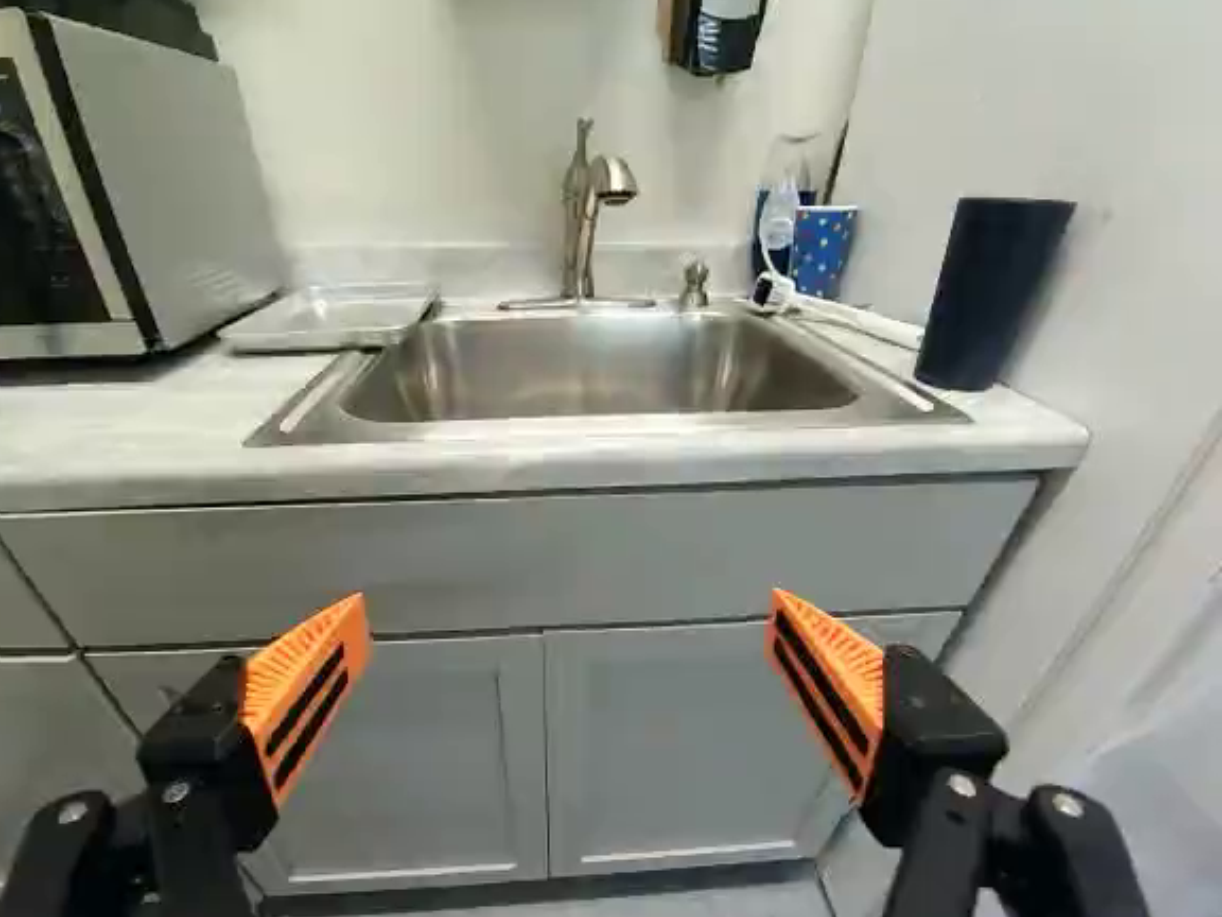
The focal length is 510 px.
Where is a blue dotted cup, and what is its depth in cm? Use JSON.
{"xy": [817, 251], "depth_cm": 75.4}
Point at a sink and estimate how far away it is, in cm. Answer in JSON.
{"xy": [588, 370], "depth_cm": 84.3}
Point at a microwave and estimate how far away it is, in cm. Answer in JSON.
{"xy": [15, 185], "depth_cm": 44.9}
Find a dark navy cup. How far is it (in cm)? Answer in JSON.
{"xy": [993, 298], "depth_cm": 45.8}
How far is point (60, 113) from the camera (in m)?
0.43
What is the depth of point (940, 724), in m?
0.11
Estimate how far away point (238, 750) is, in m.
0.11
